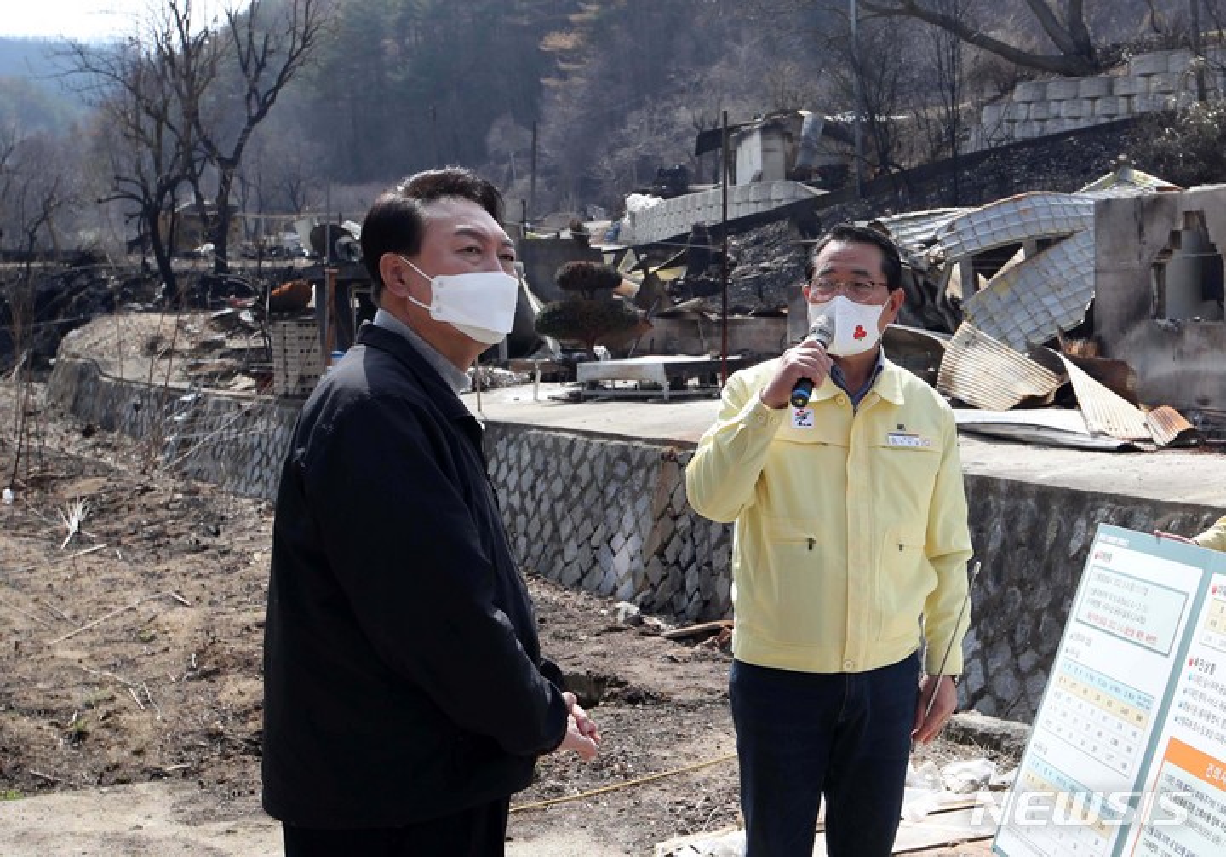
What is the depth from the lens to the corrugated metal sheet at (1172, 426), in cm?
936.7
